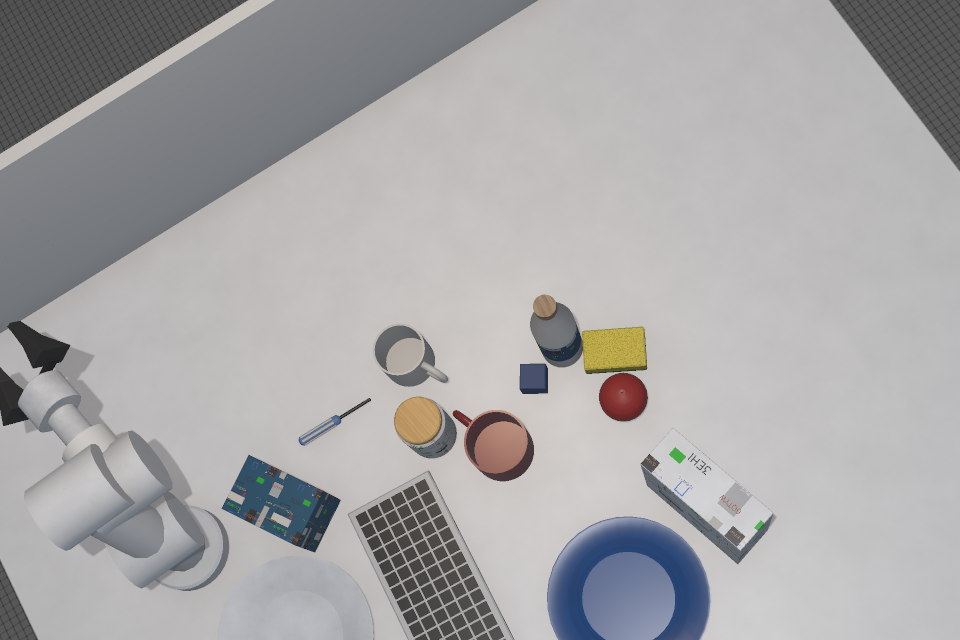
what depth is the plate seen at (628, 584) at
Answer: 198 cm
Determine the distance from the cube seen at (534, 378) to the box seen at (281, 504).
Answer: 39 cm
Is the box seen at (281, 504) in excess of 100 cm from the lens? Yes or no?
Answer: yes
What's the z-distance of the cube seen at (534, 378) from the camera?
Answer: 203 cm
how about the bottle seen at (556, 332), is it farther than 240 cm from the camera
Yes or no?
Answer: no
